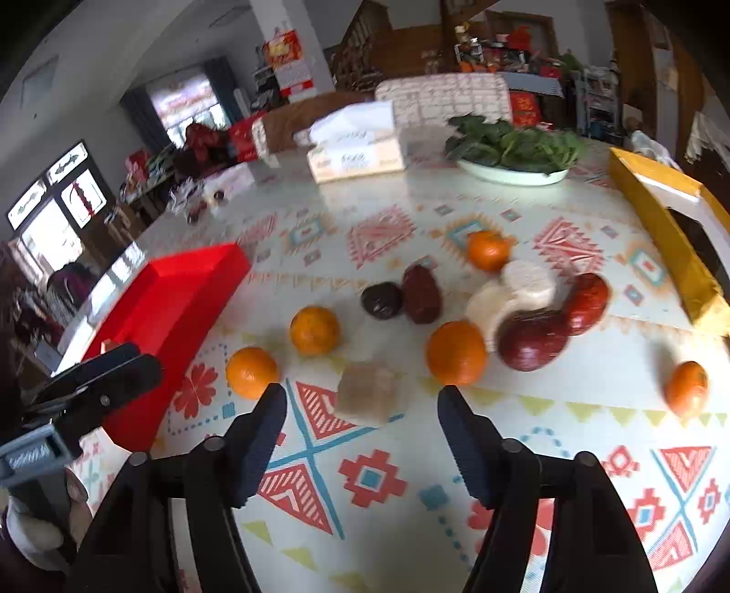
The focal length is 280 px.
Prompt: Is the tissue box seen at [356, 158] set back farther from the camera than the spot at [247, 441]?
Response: Yes

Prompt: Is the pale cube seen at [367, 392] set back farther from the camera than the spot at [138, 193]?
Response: No

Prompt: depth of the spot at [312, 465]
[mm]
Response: 140 millimeters

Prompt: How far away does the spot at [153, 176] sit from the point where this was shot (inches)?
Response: 104.8 inches

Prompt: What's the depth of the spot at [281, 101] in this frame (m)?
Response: 2.087 meters

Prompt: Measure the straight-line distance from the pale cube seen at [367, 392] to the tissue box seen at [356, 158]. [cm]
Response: 33.9 centimeters

